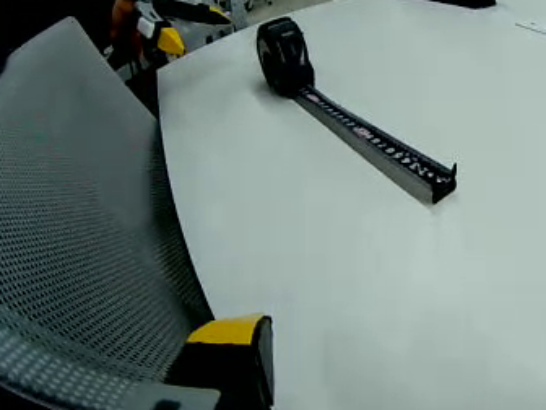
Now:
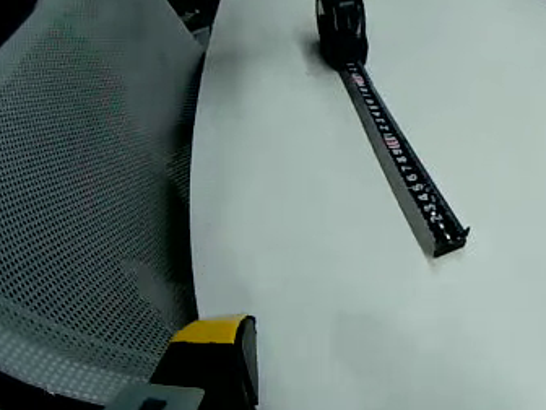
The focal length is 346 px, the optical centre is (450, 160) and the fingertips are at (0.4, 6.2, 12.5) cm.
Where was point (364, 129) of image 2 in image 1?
[332, 131]
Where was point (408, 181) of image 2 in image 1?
[388, 153]
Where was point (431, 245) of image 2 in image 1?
[427, 194]
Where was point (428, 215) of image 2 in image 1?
[416, 171]
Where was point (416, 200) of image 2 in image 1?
[401, 164]
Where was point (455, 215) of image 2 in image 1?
[439, 163]
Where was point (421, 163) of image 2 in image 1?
[394, 138]
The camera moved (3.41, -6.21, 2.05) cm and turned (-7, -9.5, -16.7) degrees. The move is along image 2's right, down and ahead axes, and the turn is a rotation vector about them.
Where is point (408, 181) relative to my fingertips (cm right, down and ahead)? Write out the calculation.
In image 1: (388, 153)
Lens distortion: small
With the camera's turn undone = (388, 153) rotated by (7, 9.5, 16.7) degrees = (456, 102)
Parallax in y = 102 - 181 = -79 px
Pixels from centre = 102 - 160 = -58 px
Depth = (focal length * move down - pixels from centre * move ahead) / parallax = (346 * (-6.21) - (-58) * 2.05) / (-79) = (-2148.66 - (-118.9)) / (-79) = -2029.76 / (-79) = 25.7 cm
Right of the camera = (x - centre x) * depth / focal length = (408 - 450) * 25.7 / 346 = -3.1 cm
Down from the camera = (y - centre y) * depth / focal length = (181 - 160) * 25.7 / 346 = 1.6 cm
From the fingertips = (right, down, depth) - fingertips = (-3.1, 1.6, 25.7) - (0.4, 6.2, 12.5) = (-3.5, -4.6, 13.2) cm
Is that point where the fingertips would close? no
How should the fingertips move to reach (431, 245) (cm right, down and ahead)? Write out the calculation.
In image 1: (427, 194)
Lens distortion: small
With the camera's turn undone = (427, 194) rotated by (7, 9.5, 16.7) degrees = (481, 152)
Parallax in y = 152 - 245 = -93 px
Pixels from centre = 152 - 160 = -8 px
Depth = (focal length * move down - pixels from centre * move ahead) / parallax = (346 * (-6.21) - (-8) * 2.05) / (-93) = (-2148.66 - (-16.4)) / (-93) = -2132.26 / (-93) = 22.9 cm
Right of the camera ~ -1.3 cm
Down from the camera ~ 5.8 cm
From the fingertips = (right, down, depth) - fingertips = (-1.3, 5.8, 22.9) - (0.4, 6.2, 12.5) = (-1.7, -0.4, 10.4) cm
Is that point where the fingertips would close? no
